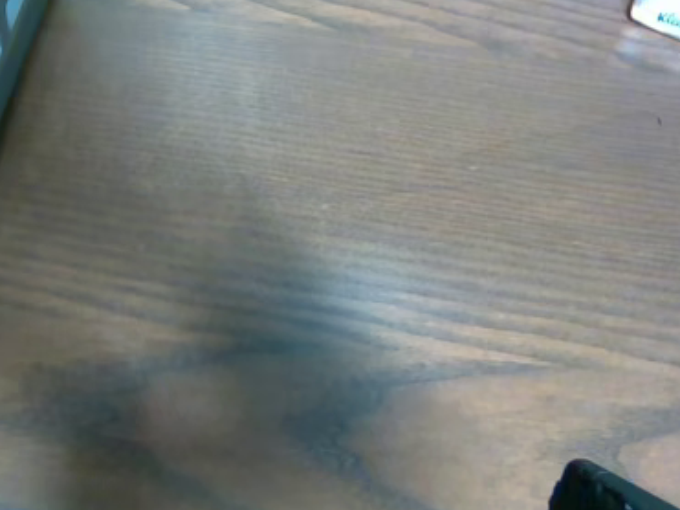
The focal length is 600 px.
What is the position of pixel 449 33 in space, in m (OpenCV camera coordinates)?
(0.058, -0.119, 0.339)

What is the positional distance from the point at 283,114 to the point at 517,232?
0.121 meters

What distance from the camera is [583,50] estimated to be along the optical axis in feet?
1.171

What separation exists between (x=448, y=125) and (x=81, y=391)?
0.211m

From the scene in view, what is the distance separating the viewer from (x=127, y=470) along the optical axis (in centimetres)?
19.7

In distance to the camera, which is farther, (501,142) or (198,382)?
(501,142)

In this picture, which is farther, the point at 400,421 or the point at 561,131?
the point at 561,131

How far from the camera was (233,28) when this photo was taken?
12.00 inches

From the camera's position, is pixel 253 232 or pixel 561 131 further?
pixel 561 131

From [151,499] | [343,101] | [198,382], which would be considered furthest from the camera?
[343,101]

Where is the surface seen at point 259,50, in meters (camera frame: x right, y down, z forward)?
(-0.042, -0.103, 0.302)

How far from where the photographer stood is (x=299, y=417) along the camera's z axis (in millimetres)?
221

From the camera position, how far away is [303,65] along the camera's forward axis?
304 millimetres

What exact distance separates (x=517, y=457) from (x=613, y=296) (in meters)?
0.091

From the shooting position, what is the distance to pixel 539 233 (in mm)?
288

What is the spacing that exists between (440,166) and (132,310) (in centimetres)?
15.8

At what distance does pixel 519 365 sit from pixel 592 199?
0.100 meters

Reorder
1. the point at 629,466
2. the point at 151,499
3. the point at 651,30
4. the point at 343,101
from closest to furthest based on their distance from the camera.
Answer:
1. the point at 151,499
2. the point at 629,466
3. the point at 343,101
4. the point at 651,30

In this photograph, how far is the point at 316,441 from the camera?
0.219 m

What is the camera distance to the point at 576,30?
0.363 m

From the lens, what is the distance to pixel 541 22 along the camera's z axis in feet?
1.184

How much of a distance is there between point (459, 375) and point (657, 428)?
0.273ft

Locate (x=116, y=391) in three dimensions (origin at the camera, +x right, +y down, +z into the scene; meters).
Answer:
(-0.082, 0.050, 0.208)
